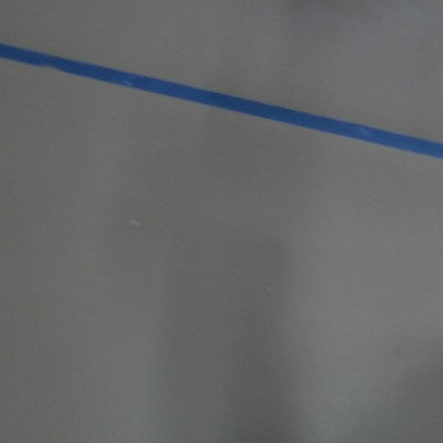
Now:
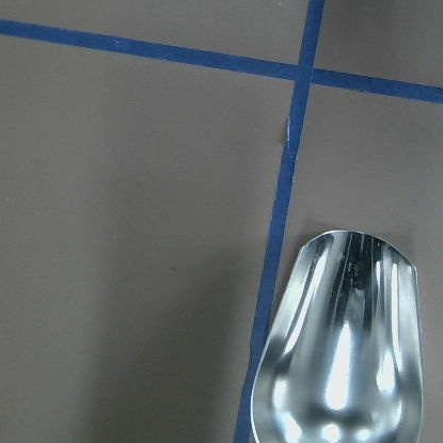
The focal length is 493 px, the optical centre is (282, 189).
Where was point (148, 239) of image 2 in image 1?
[377, 320]
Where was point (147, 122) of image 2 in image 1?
[385, 208]
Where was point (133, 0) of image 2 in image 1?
[381, 90]
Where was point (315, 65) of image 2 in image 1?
out of view
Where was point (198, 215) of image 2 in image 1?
[427, 301]
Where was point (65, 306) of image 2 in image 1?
[290, 378]
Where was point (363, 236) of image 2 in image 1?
out of view
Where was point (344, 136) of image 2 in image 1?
out of view
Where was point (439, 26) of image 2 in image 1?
out of view
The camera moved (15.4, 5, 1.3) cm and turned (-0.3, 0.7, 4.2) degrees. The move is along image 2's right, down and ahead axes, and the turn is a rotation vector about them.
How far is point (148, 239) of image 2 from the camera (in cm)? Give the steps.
In image 1: (377, 320)
Lens distortion: small
Corrected for the turn = (377, 320) rotated by (0.3, -0.7, -4.2) degrees = (380, 310)
Parallax in x = 380 - 148 = 232 px
Pixels from centre = 380 - 282 = 98 px
Depth = (focal length · move right - pixels from centre · move ahead) / parallax = (493 · 15.4 - 98 · 1.3) / 232 = (7592.2 - 127.4) / 232 = 7464.8 / 232 = 32.2 cm
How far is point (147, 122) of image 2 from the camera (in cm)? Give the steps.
In image 1: (385, 208)
Lens distortion: small
Corrected for the turn = (385, 208) rotated by (0.3, -0.7, -4.2) degrees = (380, 198)
Parallax in x = 380 - 147 = 233 px
Pixels from centre = 380 - 282 = 98 px
Depth = (focal length · move right - pixels from centre · move ahead) / parallax = (493 · 15.4 - 98 · 1.3) / 233 = (7592.2 - 127.4) / 233 = 7464.8 / 233 = 32.0 cm
